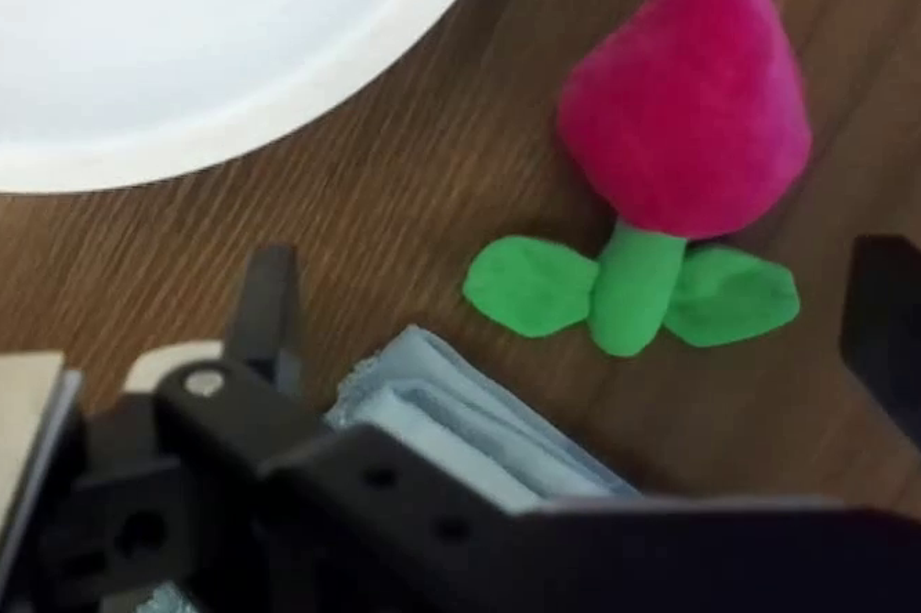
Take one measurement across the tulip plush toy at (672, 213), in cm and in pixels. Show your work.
True size ≈ 10.4 cm
Edge pixels: (603, 349), (777, 11)
Size in pixels = √((777 − 603)² + (349 − 11)²) = 380 px
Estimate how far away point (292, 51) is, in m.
0.204
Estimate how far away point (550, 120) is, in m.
0.278
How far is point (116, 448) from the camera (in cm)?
11.1
